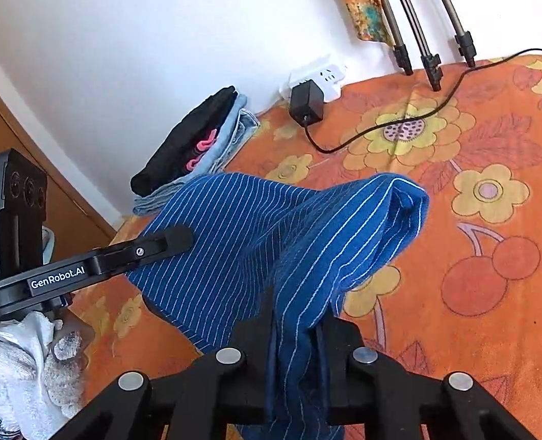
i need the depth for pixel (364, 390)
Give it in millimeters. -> 70 millimeters
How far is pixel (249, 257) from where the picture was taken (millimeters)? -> 194 millimeters
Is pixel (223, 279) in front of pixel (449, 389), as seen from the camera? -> no
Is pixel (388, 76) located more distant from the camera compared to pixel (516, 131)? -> yes
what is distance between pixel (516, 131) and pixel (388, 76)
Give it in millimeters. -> 273 millimeters
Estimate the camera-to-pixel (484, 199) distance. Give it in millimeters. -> 212 millimeters
